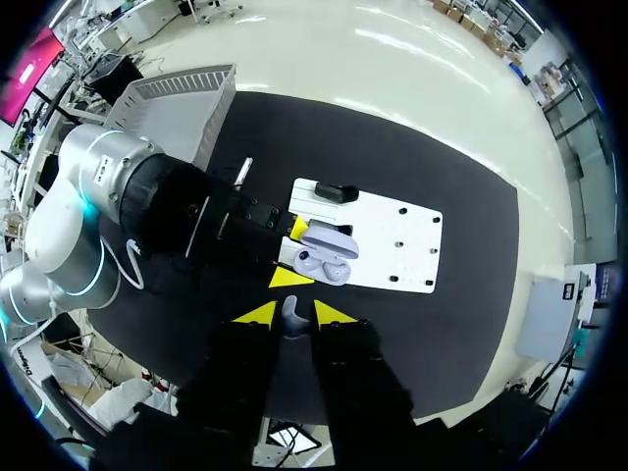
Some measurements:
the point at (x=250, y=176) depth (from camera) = 34.7 centimeters
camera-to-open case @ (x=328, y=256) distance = 16.4 centimeters
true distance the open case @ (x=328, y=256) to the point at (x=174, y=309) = 32.3 centimeters
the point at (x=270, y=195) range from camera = 34.3 centimeters
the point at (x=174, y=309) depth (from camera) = 31.1 centimeters
